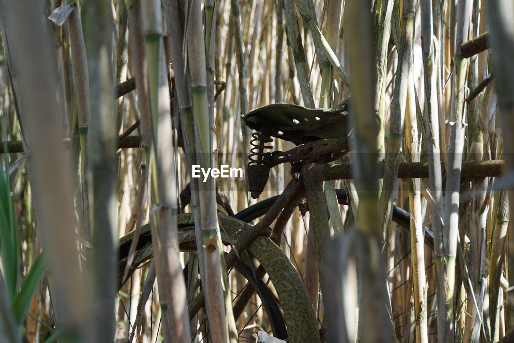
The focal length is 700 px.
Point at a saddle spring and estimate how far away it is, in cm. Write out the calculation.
Pixel: (259, 163)
Endpoints: (255, 198), (262, 130)
Span in pixels = sqrt((262 - 255)^2 + (198 - 130)^2) = 68 px
Actual span ≈ 15.2 cm
Distance from the camera = focal length * actual span / span in pixels = 700 * 15.2 / 68 = 156.5 cm
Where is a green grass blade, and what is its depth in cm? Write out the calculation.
Pixel: (29, 288)
Endpoints: (16, 322), (44, 253)
Span in pixels = sqrt((44 - 16)^2 + (322 - 253)^2) = 74 px
Actual span ≈ 10.2 cm
Distance from the camera = focal length * actual span / span in pixels = 700 * 10.2 / 74 = 96.5 cm
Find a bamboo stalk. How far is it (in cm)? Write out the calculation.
Pixel: (497, 261)
Endpoints: (492, 341), (502, 190)
Span in pixels = sqrt((502 - 492)^2 + (341 - 190)^2) = 151 px
Actual span ≈ 32.2 cm
Distance from the camera = focal length * actual span / span in pixels = 700 * 32.2 / 151 = 149.3 cm
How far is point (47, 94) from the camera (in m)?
0.80
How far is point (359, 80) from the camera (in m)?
0.81
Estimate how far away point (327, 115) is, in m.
1.39
